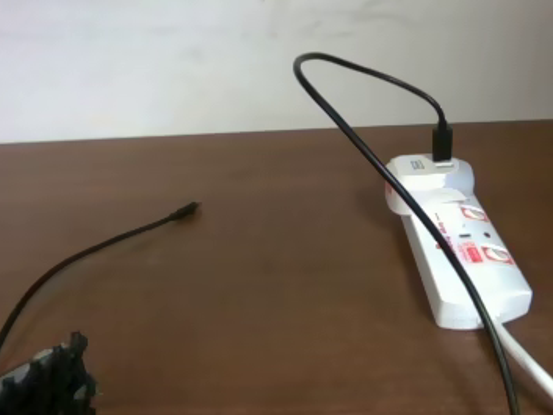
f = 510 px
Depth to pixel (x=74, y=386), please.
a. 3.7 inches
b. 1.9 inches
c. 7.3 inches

a

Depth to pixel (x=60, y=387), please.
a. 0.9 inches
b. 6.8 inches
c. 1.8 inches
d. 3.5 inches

d

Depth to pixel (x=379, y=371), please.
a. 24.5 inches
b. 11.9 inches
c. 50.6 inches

b

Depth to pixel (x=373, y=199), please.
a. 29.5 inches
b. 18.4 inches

b

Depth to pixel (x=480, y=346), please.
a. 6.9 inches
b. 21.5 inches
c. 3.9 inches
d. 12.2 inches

d

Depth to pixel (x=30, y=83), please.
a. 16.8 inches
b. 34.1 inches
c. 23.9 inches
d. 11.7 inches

c

